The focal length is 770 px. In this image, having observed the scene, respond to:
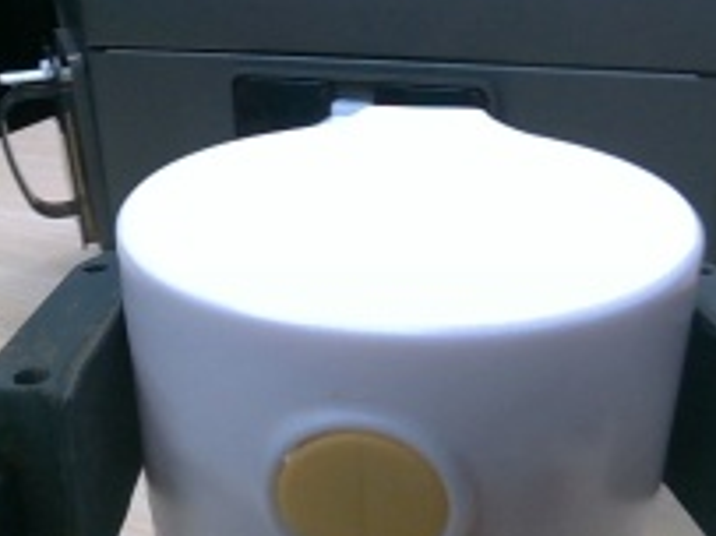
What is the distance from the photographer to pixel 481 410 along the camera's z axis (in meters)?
0.065

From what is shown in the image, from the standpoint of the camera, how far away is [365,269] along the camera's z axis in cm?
6.9

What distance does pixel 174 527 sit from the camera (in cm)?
8.2

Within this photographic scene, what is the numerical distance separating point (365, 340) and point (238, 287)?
0.041 feet

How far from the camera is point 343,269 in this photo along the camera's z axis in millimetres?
69

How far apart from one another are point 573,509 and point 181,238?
0.148ft

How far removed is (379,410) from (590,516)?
1.03 inches

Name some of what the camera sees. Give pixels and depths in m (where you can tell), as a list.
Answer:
- white container (403, 410): 0.064 m
- round yellow disc (361, 502): 0.068 m
- grey tray (562, 22)

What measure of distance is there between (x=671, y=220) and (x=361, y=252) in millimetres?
33

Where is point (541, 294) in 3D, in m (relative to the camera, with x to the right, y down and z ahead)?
(0.015, 0.002, 0.066)

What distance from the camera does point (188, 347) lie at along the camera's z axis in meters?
0.070

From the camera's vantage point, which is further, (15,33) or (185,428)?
(15,33)

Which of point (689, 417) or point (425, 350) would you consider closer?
point (425, 350)

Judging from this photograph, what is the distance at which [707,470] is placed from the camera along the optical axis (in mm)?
86

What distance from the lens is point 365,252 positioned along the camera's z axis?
0.236 feet

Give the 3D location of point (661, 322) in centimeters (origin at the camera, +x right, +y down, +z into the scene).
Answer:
(2.8, 0.5, 7.1)

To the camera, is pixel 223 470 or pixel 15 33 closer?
pixel 223 470

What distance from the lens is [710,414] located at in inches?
3.34
